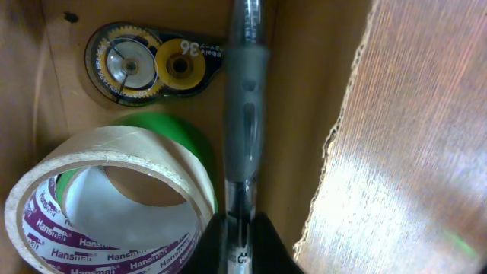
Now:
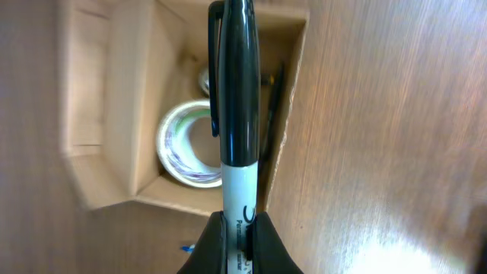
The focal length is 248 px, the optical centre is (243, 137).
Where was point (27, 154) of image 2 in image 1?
out of view
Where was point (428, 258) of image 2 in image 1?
[445, 258]
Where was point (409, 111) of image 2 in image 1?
[466, 89]
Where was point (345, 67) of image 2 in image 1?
[379, 19]
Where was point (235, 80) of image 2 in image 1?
moved
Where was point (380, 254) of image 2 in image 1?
[393, 264]
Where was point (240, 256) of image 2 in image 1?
moved
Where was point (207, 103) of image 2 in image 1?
[104, 156]
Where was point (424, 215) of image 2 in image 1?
[452, 218]
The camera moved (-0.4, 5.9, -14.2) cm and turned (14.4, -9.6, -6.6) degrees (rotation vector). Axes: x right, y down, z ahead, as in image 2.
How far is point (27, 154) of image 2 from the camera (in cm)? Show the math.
Same point in image 1: out of view, so can't triangulate
Estimated depth ≈ 35.8 cm
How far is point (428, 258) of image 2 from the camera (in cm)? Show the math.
Same point in image 1: (445, 258)
Lens distortion: small
With the camera's turn undone = (445, 258) rotated by (-14.4, 9.6, 6.6) degrees = (559, 424)
Parallax in y = 424 − 258 = 166 px
Pixels from centre = 424 − 137 = 287 px
Depth = (focal length × move down − pixels from centre × move ahead) ÷ parallax = (248 × 5.9 − 287 × (-14.2)) ÷ 166 = (1463.2 − (-4075.4)) ÷ 166 = 5538.6 ÷ 166 = 33.4 cm
